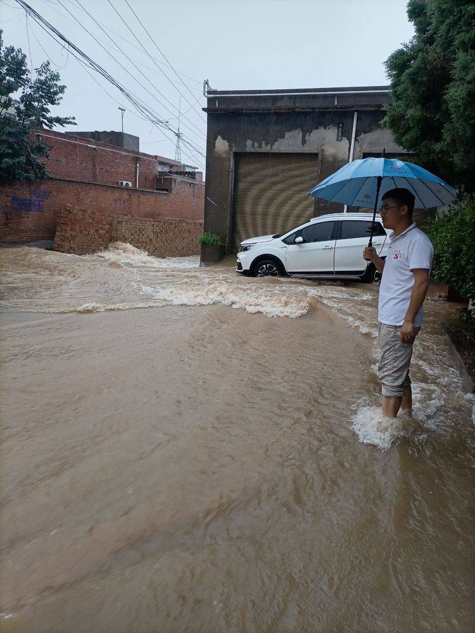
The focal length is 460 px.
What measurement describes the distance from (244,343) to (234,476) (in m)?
3.07

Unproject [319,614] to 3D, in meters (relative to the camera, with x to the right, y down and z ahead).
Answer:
(0.37, 1.35, 2.06)

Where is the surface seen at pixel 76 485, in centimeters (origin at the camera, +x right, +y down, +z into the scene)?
(-99, 105, 282)

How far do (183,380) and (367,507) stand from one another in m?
2.34

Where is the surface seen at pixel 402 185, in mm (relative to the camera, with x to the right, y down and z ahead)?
(1610, -1276, 4453)

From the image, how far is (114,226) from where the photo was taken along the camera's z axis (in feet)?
61.8

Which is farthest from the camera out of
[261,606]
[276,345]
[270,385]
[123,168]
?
[123,168]

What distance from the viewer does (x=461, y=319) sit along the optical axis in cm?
718

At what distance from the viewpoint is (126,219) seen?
19.3m

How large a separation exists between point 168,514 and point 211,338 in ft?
11.7

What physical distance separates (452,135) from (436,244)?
160 cm

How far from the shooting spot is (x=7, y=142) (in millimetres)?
15484

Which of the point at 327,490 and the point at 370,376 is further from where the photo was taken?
the point at 370,376

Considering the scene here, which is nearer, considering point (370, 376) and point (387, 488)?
point (387, 488)

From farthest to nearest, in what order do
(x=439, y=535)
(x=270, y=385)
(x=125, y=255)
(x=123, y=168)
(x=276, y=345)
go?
(x=123, y=168) > (x=125, y=255) > (x=276, y=345) > (x=270, y=385) > (x=439, y=535)

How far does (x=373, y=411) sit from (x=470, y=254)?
9.46 ft

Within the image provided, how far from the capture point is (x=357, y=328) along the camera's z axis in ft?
22.7

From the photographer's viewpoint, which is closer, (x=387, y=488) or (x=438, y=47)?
(x=387, y=488)

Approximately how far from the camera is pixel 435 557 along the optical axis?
2.40 metres

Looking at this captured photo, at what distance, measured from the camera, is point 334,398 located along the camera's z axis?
4406mm

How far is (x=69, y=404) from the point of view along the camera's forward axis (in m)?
3.98

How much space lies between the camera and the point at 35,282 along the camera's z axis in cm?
1066

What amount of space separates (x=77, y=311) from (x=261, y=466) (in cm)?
521
